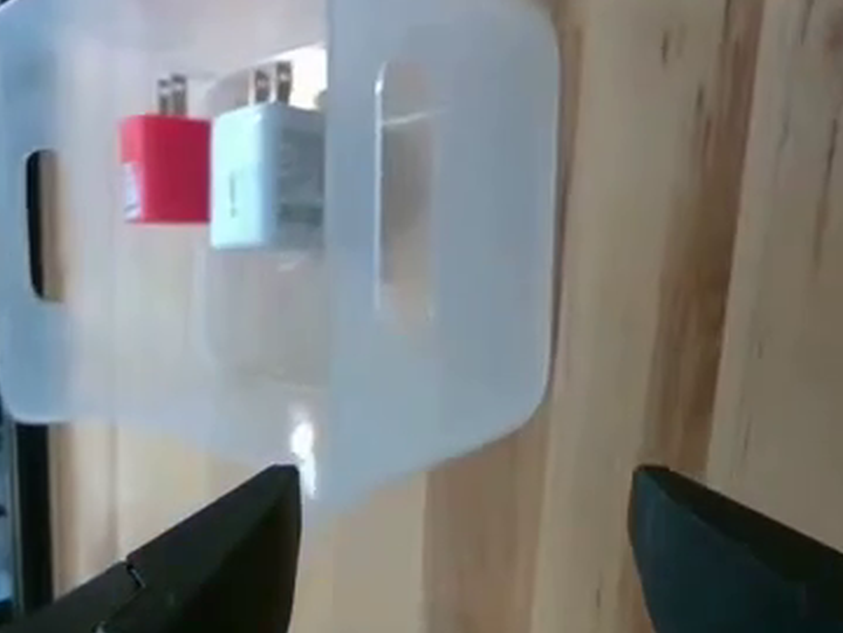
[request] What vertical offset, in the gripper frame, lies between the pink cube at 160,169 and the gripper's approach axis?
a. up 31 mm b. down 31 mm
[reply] a
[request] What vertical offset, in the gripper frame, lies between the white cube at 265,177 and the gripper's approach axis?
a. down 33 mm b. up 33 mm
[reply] b
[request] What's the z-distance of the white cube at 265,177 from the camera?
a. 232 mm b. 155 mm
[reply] a
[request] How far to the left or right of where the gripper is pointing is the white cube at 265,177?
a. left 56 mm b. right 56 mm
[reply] a
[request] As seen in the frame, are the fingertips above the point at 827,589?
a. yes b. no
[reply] a
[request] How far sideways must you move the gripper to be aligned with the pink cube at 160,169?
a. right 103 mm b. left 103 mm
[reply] b
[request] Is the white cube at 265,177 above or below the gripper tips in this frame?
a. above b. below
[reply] a
